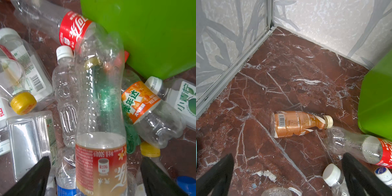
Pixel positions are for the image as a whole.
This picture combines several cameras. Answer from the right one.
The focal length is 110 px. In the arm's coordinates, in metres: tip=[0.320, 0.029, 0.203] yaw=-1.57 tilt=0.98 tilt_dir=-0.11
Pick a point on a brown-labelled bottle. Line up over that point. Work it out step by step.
Brown-labelled bottle: pixel (295, 123)
Spot straight below the gripper: (274, 161)
Error right in the image ~ 0.041 m
Error up in the image ~ 0.070 m
Image right, in the arm's axes = (cos(yaw), sin(yaw)) = (cos(-1.57), sin(-1.57)) = (0.001, -1.000)
Image up, in the arm's axes = (-sin(yaw), cos(yaw)) = (1.000, 0.001)
Move = error right * image right + error up * image up = 0.041 * (0.001, -1.000) + 0.070 * (1.000, 0.001) = (0.070, -0.041) m
Target = tip + move = (0.320, 0.029) + (0.070, -0.041) = (0.390, -0.012) m
Distance to move = sqrt(0.070**2 + (-0.041)**2) = 0.081 m
Already lined up (within 0.02 m)? 0.081 >= 0.02, so no
